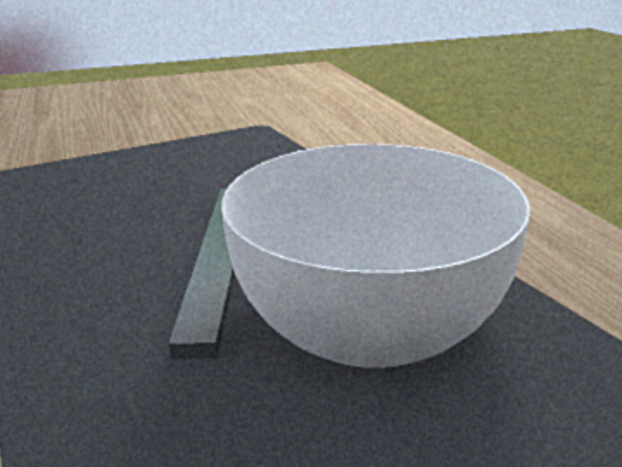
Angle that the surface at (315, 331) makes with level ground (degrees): 72
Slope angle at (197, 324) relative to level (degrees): 0
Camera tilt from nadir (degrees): 62
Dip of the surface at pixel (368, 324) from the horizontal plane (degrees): 80
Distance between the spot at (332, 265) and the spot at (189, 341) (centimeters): 11
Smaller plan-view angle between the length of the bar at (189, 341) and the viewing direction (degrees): 1
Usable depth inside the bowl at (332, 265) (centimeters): 7
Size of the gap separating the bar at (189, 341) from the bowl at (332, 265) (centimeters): 2
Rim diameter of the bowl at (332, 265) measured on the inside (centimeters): 15
